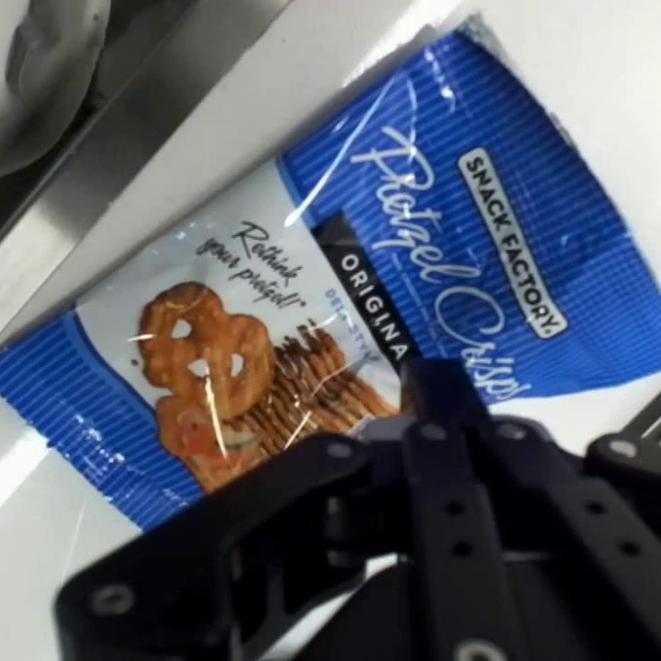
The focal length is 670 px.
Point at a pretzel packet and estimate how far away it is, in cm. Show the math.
Position in the image: (420, 240)
Edge pixels: (123, 513), (592, 174)
Size in pixels = √((592 - 123)² + (513 - 174)²) = 579 px
Actual size ≈ 17.6 cm
Distance from the camera = focal length · actual size / size in pixels = 670 · 17.6 / 579 = 20.4 cm
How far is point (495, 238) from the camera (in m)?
0.193
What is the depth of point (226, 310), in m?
0.200
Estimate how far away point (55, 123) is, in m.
0.344
